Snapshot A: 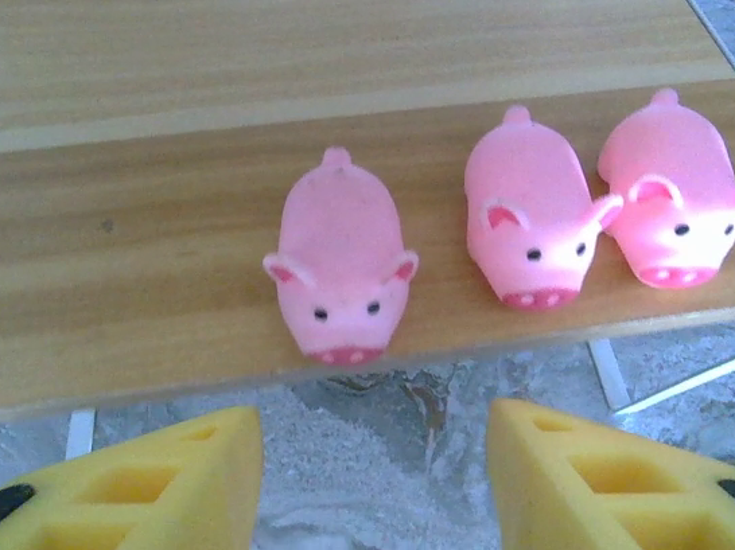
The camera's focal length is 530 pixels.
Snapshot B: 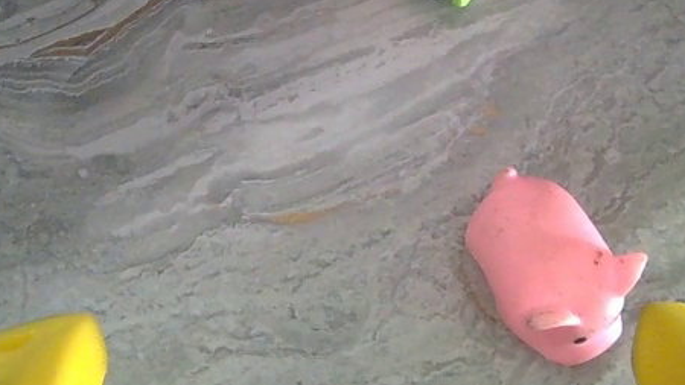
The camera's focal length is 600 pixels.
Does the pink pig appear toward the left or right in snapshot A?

Right.

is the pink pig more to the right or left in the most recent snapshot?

Right.

